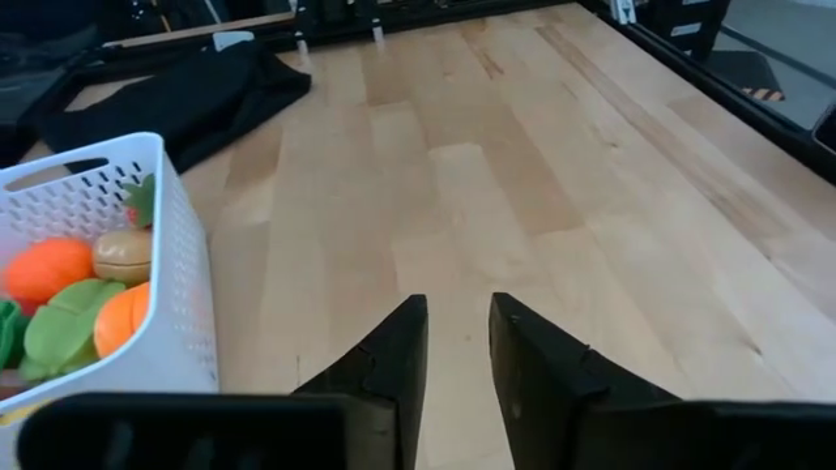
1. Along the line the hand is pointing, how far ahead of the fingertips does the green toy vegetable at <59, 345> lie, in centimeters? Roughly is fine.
9
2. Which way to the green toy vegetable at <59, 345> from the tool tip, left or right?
left
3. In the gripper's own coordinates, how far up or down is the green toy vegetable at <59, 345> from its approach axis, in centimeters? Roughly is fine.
7 down
